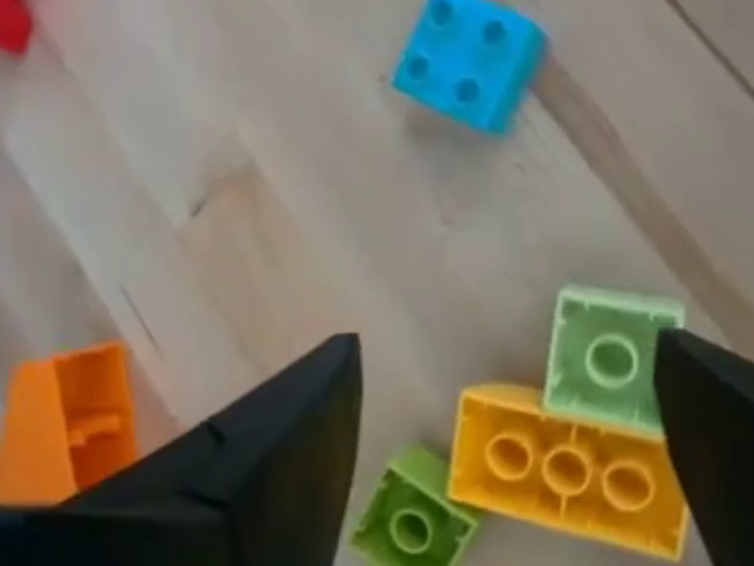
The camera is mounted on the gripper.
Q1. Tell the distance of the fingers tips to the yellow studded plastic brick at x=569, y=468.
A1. Approx. 8 centimetres

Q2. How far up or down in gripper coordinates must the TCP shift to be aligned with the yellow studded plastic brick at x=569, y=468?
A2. Down: 6 centimetres

